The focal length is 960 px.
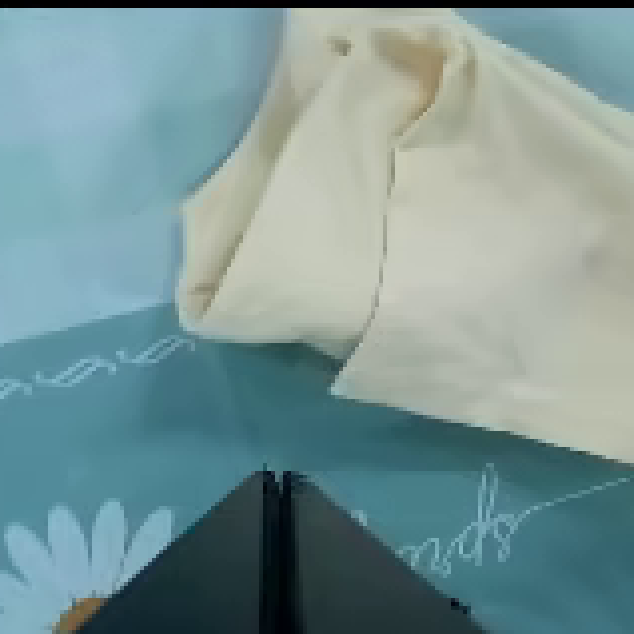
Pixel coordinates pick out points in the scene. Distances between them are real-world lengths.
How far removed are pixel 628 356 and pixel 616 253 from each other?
0.047 m

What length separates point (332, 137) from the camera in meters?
0.403

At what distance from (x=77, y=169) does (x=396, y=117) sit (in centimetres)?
13.5

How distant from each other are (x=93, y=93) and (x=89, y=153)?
0.024m

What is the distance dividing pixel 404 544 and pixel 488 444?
0.058 meters

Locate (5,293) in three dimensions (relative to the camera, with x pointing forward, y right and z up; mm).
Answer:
(380, -124, 10)

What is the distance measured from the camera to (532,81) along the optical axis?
41.0 cm

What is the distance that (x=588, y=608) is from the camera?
43.7cm

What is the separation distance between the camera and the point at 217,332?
15.66 inches

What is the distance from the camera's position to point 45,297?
0.384 metres

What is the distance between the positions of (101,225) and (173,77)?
2.64 inches

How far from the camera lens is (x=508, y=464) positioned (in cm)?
42.9

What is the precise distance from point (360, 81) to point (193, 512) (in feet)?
0.636

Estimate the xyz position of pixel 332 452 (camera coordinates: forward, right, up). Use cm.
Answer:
(41.0, 0.7, -5.8)

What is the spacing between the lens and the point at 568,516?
43.6cm

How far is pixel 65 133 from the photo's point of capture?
0.385m

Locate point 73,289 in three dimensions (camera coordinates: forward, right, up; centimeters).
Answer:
(38.6, -9.8, 1.1)

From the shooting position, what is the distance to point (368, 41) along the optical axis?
409 millimetres
